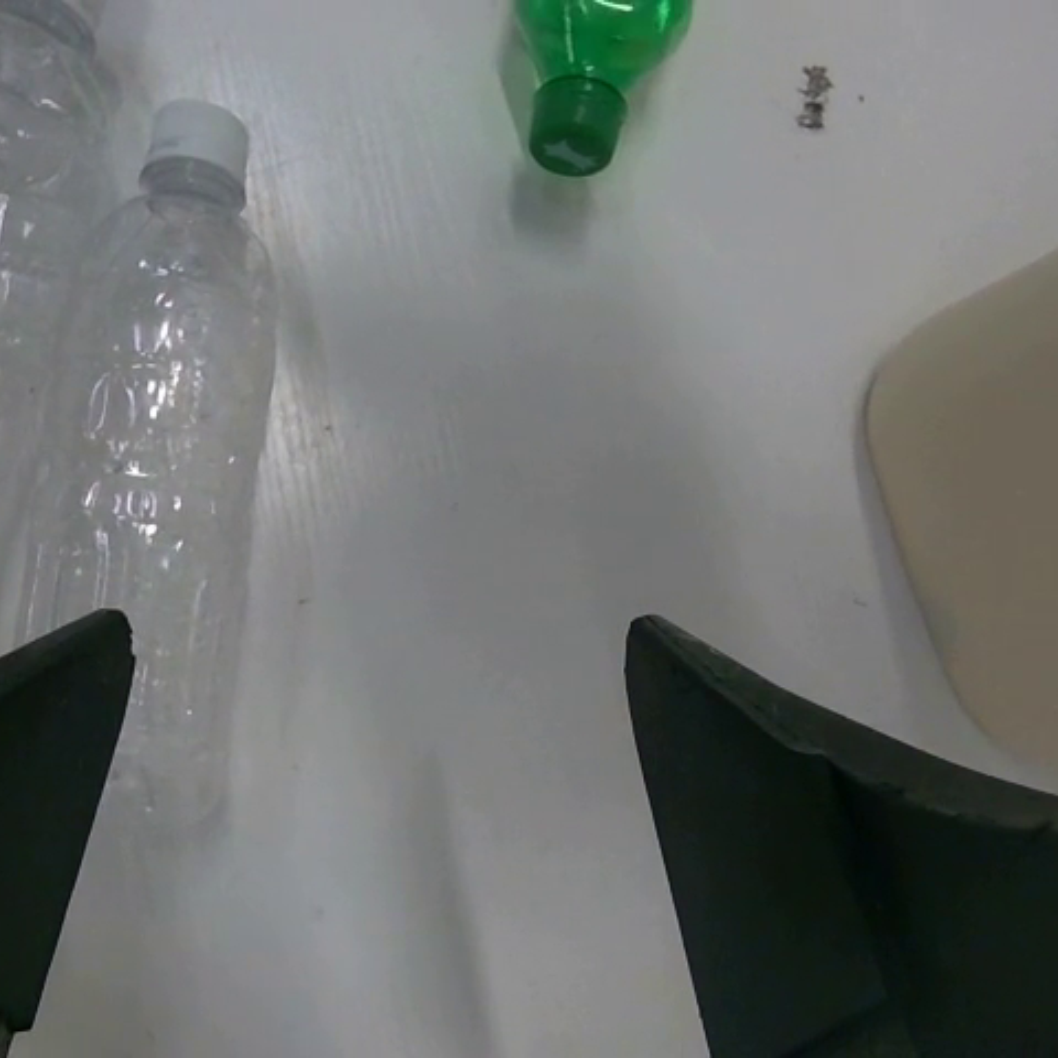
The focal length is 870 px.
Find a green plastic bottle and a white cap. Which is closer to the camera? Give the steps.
Green plastic bottle: pixel (591, 49), depth ~ 28.9 cm
White cap: pixel (199, 131), depth ~ 25.9 cm
Compare the depths: 25.9 < 28.9
Closer to the camera: white cap
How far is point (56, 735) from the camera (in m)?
0.12
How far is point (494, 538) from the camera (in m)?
0.30
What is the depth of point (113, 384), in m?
0.24
